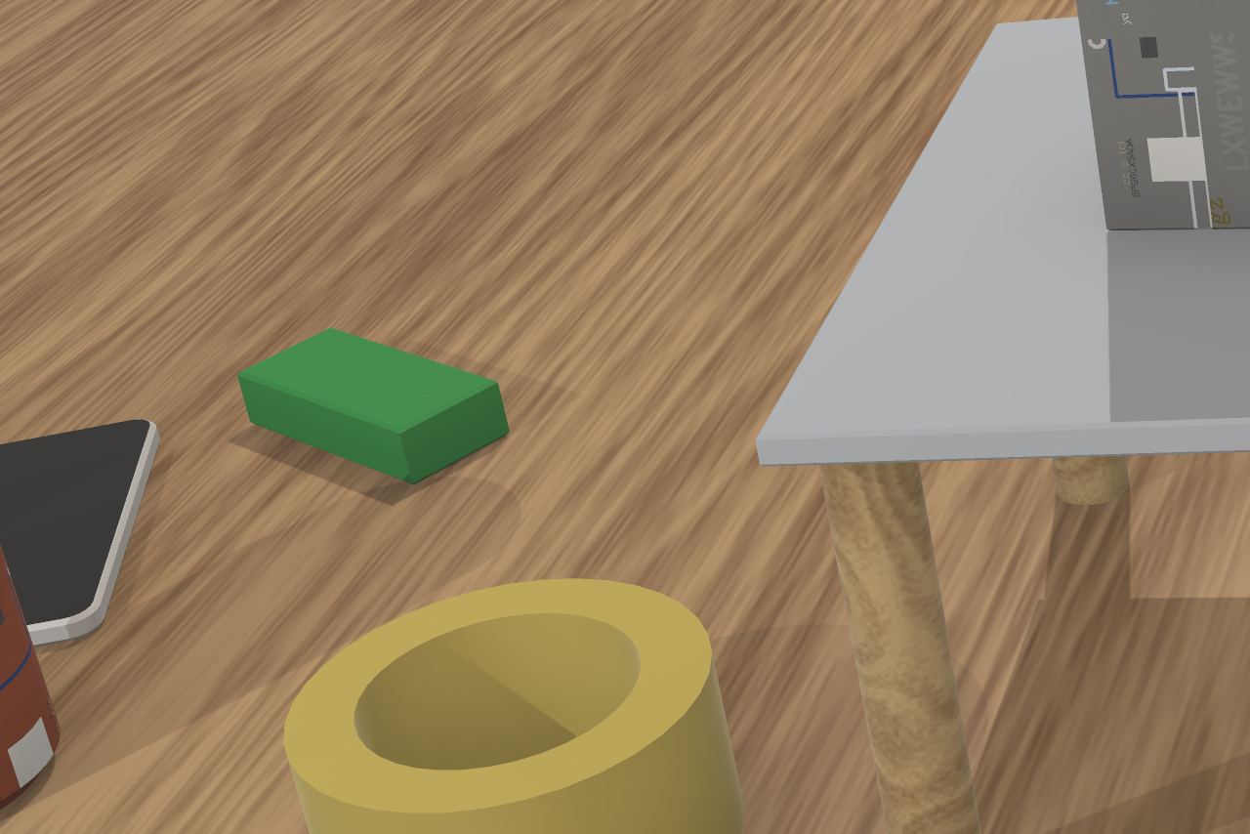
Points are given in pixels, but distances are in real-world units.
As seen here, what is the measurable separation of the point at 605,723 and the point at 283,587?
0.237m

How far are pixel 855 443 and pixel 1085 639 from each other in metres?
0.206

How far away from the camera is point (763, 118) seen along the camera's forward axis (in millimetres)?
1239

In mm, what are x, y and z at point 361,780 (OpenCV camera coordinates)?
(-66, 91, 706)

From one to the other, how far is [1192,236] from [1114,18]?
56mm

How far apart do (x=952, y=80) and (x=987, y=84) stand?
447 mm

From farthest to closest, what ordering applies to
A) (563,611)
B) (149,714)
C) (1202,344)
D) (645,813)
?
(149,714)
(563,611)
(645,813)
(1202,344)

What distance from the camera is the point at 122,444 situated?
40.55 inches

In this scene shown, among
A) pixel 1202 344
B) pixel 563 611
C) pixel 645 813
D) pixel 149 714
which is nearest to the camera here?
pixel 1202 344

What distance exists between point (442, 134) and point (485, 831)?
66.3cm

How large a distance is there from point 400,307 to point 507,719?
1.203 feet

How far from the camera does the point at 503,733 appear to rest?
784 mm

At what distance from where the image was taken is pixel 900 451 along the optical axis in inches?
23.98

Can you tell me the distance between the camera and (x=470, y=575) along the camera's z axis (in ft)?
2.956

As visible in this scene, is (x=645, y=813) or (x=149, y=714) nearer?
(x=645, y=813)

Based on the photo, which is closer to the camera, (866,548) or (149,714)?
(866,548)

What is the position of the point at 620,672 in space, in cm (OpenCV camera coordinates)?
(-0.1, 6.8, 76.0)

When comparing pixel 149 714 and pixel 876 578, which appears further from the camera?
pixel 149 714

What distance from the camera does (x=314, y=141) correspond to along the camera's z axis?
133.4cm

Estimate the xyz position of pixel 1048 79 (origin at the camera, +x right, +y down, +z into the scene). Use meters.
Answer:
(0.118, -0.094, 0.788)

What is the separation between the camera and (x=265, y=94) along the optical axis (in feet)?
4.652

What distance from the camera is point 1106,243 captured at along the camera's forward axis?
0.676m

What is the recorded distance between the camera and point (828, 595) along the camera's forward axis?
84.4 cm
